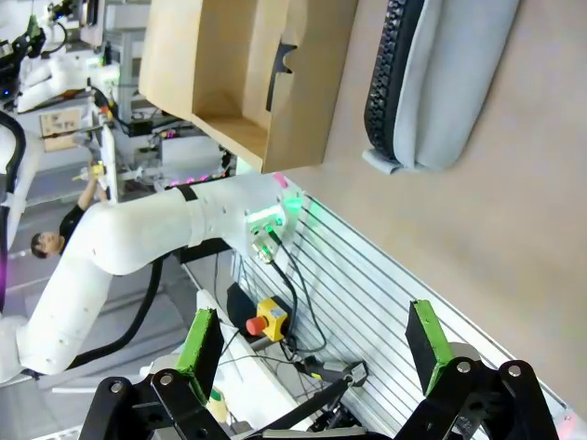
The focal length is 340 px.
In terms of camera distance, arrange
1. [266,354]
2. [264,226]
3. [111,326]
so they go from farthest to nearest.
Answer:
[111,326] > [266,354] > [264,226]

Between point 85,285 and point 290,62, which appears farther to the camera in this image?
point 85,285

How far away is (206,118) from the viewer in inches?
16.33

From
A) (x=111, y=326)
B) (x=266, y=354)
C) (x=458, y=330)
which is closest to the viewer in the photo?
(x=458, y=330)

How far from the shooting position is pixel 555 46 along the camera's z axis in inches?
6.90

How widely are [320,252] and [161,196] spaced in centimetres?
30.8

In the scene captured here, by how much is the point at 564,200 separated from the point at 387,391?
1.745ft

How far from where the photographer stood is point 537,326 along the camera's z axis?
0.24 meters

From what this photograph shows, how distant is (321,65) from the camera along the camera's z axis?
0.31m

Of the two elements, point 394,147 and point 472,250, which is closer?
point 394,147

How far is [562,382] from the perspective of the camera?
0.738ft

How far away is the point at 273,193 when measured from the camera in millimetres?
653

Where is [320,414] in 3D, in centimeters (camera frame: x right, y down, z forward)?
(5.9, 42.2, 65.2)

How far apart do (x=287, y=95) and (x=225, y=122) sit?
0.470 feet

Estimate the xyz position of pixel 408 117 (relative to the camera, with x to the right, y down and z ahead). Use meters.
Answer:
(0.080, -0.071, 0.219)

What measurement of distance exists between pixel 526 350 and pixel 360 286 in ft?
1.15

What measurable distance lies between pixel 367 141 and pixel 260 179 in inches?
13.37

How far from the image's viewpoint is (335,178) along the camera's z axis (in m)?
0.38

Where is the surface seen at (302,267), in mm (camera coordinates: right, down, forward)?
(19, 97, 690)

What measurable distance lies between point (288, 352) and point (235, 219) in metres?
0.35

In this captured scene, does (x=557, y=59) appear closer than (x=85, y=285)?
Yes

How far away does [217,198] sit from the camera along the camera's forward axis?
594mm

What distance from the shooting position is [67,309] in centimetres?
44.1
